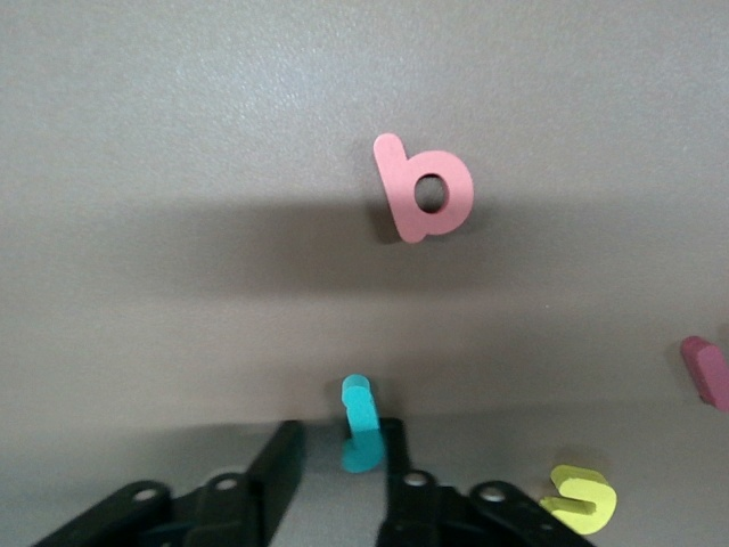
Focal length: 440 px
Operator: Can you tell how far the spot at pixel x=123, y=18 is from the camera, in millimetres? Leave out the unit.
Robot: 120
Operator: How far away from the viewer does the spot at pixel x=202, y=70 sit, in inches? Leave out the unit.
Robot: 4.9
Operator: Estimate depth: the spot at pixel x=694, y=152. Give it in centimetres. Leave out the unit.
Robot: 13.8
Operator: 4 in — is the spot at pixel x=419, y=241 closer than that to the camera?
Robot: No.
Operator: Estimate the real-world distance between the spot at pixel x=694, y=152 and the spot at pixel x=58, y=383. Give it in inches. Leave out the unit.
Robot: 8.6
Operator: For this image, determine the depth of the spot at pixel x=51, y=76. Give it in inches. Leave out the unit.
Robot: 4.8
